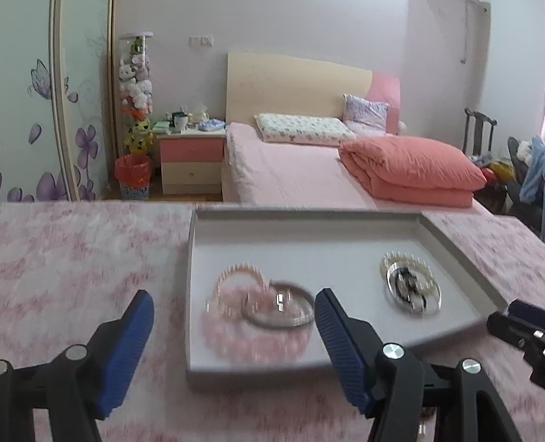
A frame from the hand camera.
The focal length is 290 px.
Q: depth from camera for the matt grey tray near [449, 249]
Measure in mm. Just the number.
A: 332
Q: How far would I have to move to get from the tabletop near [46, 273] to the matt grey tray near [449, 249] in a straight line, in mm? Just the number.
A: 482
Q: The tabletop near [46, 273] further away than the point at [217, 195]? True or false?
A: False.
Q: Depth order question: does the point at [104, 426] come after the point at [335, 79] going away from the camera? True or false?
A: False.
Q: Find the distance between the point at [208, 62] and the point at [207, 193]. Measure in mm. Just the number.
A: 984
Q: From the camera, how far is the point at [208, 62], in mm? Just the number.
A: 1869
